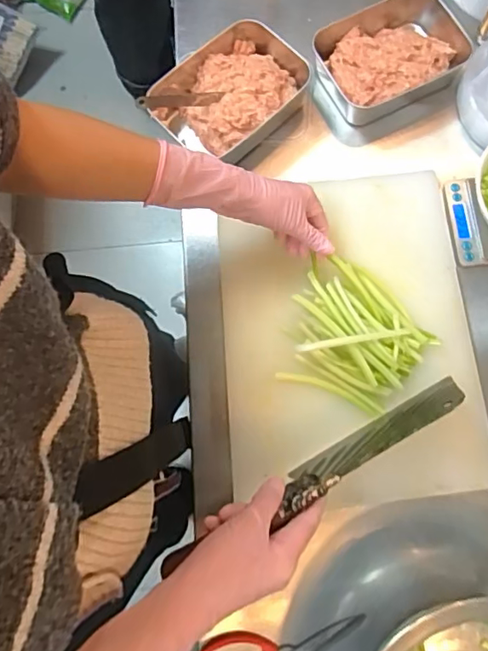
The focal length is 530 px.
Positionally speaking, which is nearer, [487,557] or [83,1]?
[487,557]

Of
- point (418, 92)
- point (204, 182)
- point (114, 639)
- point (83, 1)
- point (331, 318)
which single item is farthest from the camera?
point (83, 1)

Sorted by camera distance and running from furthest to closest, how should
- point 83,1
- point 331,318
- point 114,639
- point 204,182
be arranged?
point 83,1 > point 331,318 > point 204,182 > point 114,639

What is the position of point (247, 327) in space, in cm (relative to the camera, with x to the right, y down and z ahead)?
(0.7, -0.4, 58.5)

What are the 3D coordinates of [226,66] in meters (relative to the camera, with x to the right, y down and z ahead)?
(-0.022, -0.314, 0.594)

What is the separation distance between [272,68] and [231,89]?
65 millimetres

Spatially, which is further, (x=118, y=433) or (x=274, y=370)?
(x=274, y=370)

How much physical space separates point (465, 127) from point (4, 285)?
0.590 metres

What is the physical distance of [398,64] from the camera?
0.583 metres

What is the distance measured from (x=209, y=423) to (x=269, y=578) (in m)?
0.205

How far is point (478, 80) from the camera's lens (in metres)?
0.595

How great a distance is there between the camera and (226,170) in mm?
475

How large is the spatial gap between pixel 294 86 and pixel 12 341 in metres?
0.486

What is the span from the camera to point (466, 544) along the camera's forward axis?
65.2cm

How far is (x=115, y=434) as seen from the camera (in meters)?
0.441

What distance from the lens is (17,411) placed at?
294 mm

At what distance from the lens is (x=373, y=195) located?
1.972 feet

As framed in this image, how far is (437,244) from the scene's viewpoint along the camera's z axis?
59.1cm

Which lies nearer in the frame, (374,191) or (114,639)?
(114,639)

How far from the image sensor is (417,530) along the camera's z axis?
684 mm

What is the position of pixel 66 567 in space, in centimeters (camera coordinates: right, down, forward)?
(-8.7, 11.6, 31.4)

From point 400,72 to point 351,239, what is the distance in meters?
0.217

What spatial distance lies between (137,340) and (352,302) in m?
0.228
